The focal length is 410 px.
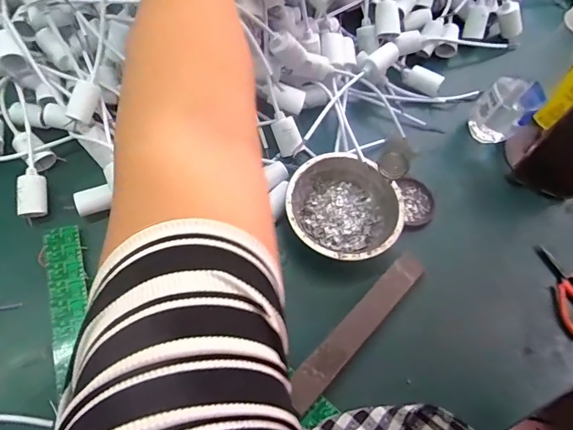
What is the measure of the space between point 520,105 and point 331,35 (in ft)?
0.794

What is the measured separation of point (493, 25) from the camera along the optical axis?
596 millimetres

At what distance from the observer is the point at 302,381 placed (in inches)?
15.46

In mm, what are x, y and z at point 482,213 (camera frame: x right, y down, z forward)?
(231, -3, 501)

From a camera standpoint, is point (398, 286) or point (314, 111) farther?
point (314, 111)

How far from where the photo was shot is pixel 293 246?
475 millimetres

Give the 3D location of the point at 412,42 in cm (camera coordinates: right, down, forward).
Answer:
(16.5, -22.7, 54.7)

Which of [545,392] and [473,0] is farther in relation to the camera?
[473,0]

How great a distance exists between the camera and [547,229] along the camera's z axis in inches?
19.01

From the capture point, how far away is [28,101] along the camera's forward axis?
0.470m

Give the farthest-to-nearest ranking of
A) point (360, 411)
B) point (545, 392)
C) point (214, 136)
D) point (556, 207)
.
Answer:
point (556, 207) → point (545, 392) → point (360, 411) → point (214, 136)

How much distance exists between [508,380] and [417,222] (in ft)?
0.606

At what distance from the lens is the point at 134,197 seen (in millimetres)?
207

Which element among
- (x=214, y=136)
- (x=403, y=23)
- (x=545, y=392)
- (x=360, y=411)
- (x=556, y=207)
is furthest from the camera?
(x=403, y=23)

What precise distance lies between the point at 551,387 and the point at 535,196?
0.208 meters

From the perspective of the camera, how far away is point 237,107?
0.242m

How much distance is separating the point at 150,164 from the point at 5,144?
374 millimetres

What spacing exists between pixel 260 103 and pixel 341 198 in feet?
0.517

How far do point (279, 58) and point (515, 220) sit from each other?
0.334 m

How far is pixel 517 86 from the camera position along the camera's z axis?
19.89 inches

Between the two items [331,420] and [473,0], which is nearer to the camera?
[331,420]

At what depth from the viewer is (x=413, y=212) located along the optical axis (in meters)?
0.492

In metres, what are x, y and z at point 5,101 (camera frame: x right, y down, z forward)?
(-0.340, -0.138, 0.480)
